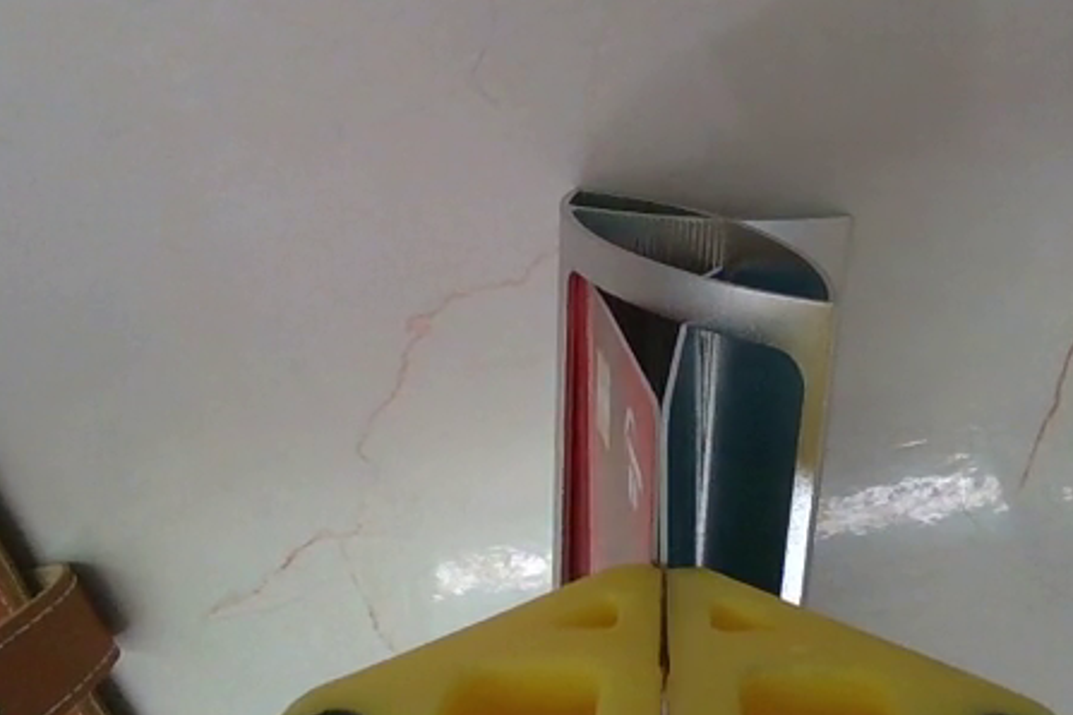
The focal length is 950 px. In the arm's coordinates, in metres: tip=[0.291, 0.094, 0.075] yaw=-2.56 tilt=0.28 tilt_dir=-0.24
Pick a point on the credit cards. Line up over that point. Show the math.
Credit cards: pixel (733, 399)
Going straight down, the gripper lands at: (697, 525)
Error right in the picture ≈ 0.003 m
Error up in the picture ≈ 0.014 m
Picture right, in the arm's axes = (cos(yaw), sin(yaw)) = (cos(-2.56), sin(-2.56)) = (-0.836, -0.549)
Picture up, in the arm's axes = (-sin(yaw), cos(yaw)) = (0.549, -0.836)
Move = error right × picture right + error up × picture up = 0.003 × (-0.836, -0.549) + 0.014 × (0.549, -0.836) = (0.005, -0.013) m
New position = tip + move = (0.291, 0.094) + (0.005, -0.013) = (0.296, 0.081) m
Length of the move = √(0.005² + (-0.013)²) = 0.014 m
Lined up before the move (within 0.02 m)? 0.014 < 0.02, so yes
